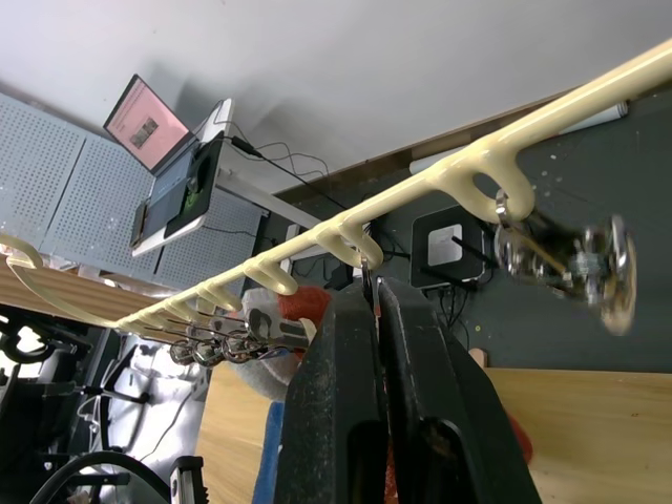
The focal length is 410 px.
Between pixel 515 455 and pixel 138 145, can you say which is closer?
pixel 515 455

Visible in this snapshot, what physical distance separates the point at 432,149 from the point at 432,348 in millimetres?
1297

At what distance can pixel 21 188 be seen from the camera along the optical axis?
1323 millimetres

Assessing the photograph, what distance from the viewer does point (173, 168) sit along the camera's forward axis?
1239 millimetres

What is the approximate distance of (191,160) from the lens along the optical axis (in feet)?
3.73

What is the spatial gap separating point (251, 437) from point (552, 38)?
3.165ft

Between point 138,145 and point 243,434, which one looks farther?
point 138,145

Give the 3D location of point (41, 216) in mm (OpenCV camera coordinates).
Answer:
(-977, -108, 1353)

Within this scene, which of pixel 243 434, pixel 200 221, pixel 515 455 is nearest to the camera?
pixel 515 455

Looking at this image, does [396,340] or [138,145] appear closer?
[396,340]

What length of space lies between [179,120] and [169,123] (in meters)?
0.03

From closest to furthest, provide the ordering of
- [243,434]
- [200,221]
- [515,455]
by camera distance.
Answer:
[515,455], [243,434], [200,221]

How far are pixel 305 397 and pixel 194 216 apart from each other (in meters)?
0.99

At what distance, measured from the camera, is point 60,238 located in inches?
54.39

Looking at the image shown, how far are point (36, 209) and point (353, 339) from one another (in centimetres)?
162.1

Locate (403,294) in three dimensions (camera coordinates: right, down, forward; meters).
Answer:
(0.015, 0.009, 0.084)

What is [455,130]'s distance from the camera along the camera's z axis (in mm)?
1180

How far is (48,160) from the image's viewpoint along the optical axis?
4.494 feet

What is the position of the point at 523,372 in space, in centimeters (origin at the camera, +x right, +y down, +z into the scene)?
(17.2, 11.1, 36.4)

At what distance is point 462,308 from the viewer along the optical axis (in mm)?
1075

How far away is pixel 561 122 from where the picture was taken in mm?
72

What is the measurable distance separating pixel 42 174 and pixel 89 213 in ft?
0.61

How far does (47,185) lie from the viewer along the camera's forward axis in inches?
53.77
